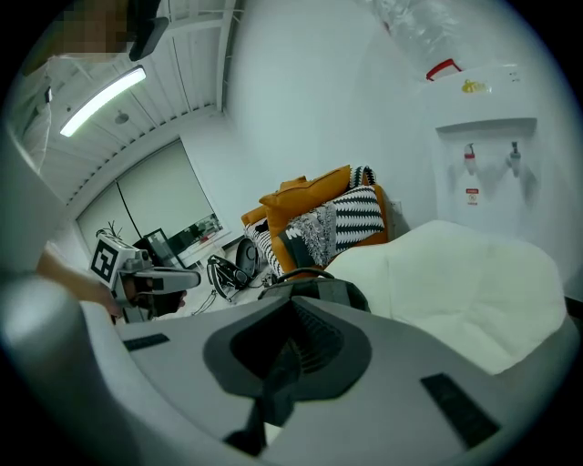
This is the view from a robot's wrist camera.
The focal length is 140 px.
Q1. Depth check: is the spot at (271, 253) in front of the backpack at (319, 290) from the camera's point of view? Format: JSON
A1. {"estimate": false}

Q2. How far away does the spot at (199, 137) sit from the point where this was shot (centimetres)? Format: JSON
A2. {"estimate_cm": 216}

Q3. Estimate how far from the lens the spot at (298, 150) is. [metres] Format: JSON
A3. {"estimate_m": 1.17}

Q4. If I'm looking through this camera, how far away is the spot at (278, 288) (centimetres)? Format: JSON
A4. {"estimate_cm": 34}

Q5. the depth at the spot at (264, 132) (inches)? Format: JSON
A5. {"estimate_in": 58}

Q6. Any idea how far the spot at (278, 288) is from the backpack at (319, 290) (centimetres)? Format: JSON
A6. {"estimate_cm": 11}

